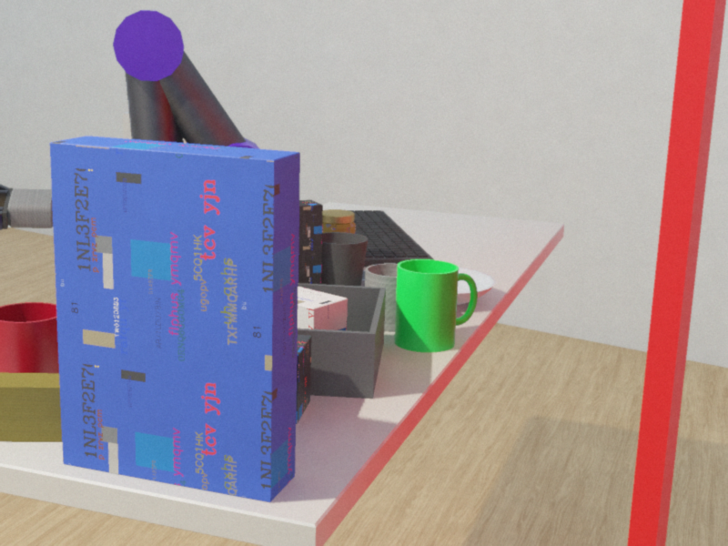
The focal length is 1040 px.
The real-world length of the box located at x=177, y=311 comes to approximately 30.1 cm.
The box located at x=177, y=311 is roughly 21.5 cm across.
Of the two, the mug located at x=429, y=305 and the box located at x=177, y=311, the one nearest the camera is the box.
